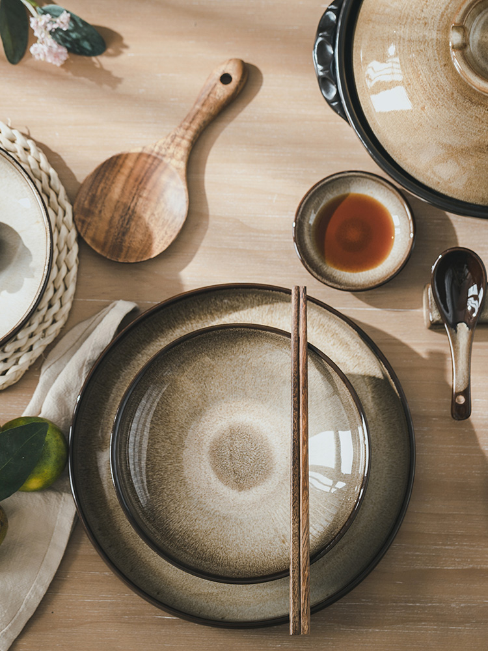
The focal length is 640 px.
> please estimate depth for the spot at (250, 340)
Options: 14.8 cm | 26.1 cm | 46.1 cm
46.1 cm
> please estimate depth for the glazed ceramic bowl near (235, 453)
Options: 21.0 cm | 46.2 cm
46.2 cm
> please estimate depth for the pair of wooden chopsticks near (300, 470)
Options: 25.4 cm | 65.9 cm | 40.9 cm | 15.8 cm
40.9 cm
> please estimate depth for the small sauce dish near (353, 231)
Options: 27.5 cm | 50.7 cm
50.7 cm
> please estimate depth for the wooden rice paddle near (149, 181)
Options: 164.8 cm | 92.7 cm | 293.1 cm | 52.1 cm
52.1 cm
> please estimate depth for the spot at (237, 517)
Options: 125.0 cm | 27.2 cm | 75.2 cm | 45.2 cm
45.2 cm
